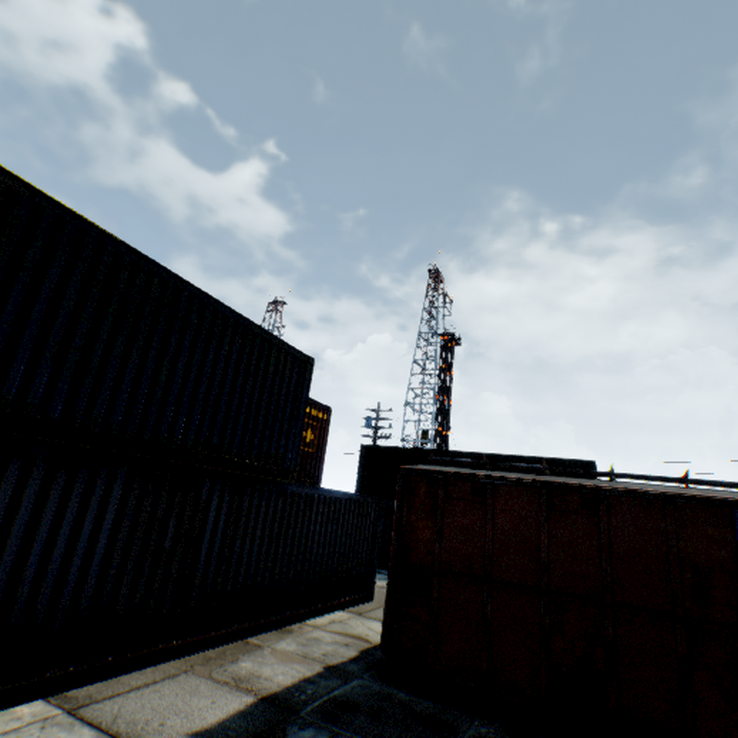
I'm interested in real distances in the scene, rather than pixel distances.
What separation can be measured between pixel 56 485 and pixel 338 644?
6528mm

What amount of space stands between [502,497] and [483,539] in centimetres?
76

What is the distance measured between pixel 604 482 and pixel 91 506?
818 cm

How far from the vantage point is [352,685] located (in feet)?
25.0

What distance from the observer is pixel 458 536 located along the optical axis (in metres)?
8.17

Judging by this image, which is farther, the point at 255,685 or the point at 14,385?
the point at 255,685

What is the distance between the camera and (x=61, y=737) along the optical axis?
5043 millimetres

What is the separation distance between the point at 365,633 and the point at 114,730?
640 cm

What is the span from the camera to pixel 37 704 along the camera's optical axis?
18.4ft

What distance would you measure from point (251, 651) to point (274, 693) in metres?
1.76

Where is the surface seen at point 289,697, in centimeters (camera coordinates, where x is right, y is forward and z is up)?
(-116, 686, -477)

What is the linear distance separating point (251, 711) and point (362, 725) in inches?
58.5

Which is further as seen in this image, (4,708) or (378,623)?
(378,623)

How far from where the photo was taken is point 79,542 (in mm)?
6206

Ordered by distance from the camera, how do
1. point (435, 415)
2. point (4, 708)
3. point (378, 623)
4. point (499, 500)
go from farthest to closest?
1. point (435, 415)
2. point (378, 623)
3. point (499, 500)
4. point (4, 708)

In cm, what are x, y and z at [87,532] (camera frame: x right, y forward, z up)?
(-389, 631, -226)

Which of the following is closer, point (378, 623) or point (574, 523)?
point (574, 523)

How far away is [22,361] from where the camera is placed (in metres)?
5.47

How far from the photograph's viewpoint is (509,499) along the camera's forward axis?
316 inches

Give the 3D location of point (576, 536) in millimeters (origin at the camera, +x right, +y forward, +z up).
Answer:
(3262, 7467, -2649)

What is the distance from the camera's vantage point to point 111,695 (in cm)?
610

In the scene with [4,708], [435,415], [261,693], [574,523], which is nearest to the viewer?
[4,708]

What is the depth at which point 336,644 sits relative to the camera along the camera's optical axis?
9.62m
